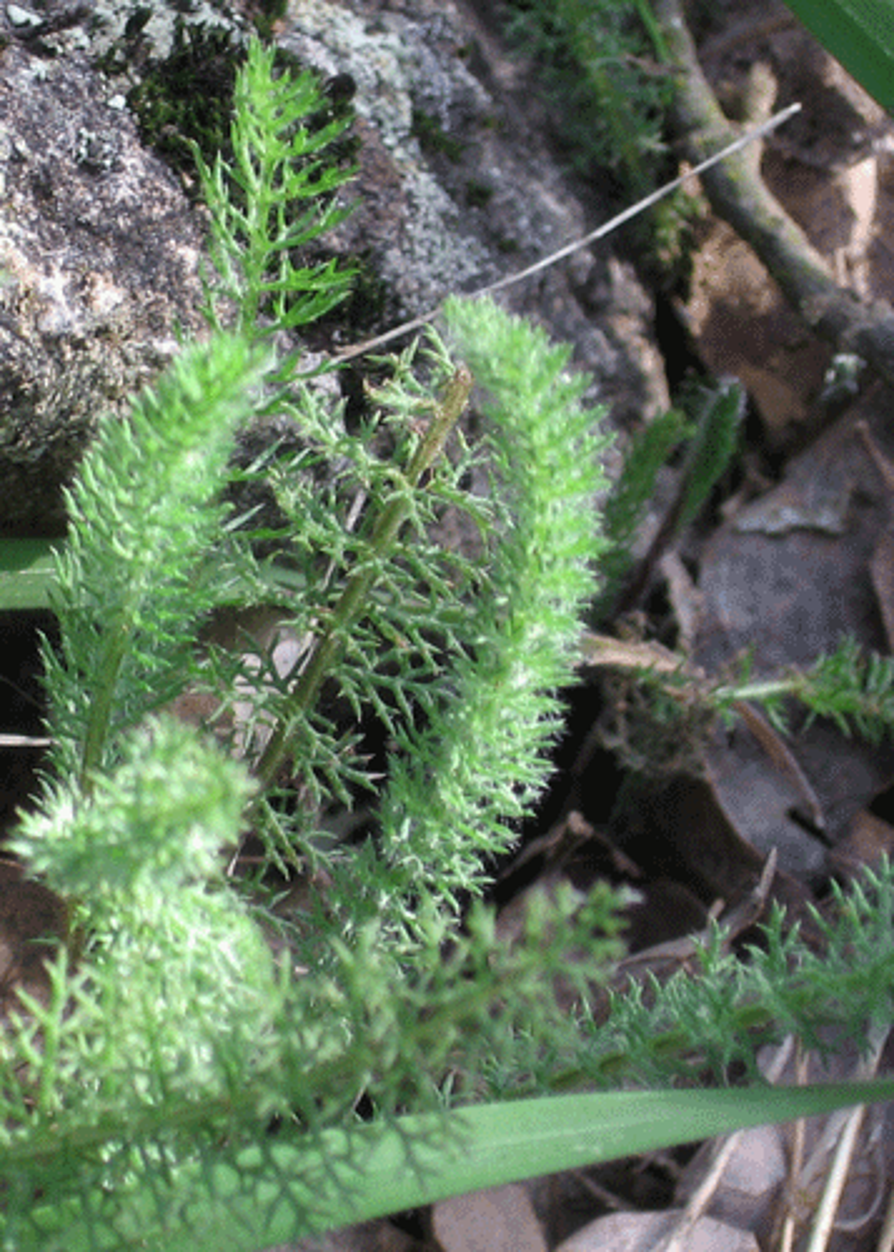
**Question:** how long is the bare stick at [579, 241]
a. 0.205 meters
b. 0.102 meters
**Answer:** b

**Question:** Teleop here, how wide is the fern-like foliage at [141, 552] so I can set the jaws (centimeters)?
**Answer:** 2.1 centimeters

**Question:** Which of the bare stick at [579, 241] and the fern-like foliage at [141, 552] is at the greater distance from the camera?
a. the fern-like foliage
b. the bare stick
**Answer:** b

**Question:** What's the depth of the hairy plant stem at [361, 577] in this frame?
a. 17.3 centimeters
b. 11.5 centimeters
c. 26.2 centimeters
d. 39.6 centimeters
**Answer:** c

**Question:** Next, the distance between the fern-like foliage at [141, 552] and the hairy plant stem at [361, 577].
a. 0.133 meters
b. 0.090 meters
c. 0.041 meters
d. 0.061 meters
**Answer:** c

